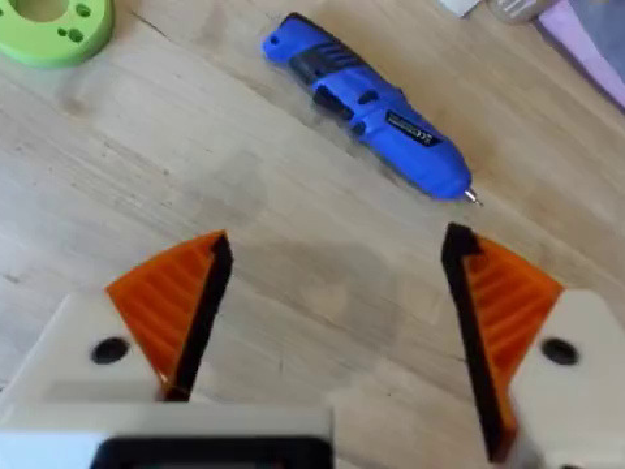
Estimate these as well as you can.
1. What is the distance between the camera and point <158, 18> in cm? Reply in plain English.
It's roughly 38.0cm from the lens.
2. Distance from point <27, 54> to point <574, 33> in cm? Reply in plain English.
47.7cm
3. Guess how far the screwdriver near <371, 106> is from the lens. I need it in cm. Reply in plain English.
About 38.3cm from the camera.
4. Let me know the depth of point <360, 18>. I need it in cm. Reply in plain English.
Its depth is about 42.9cm.
5. Between point <590, 199> and point <27, 54>, which is at greater depth? Reply in plain English.
Point <590, 199>, by depth.
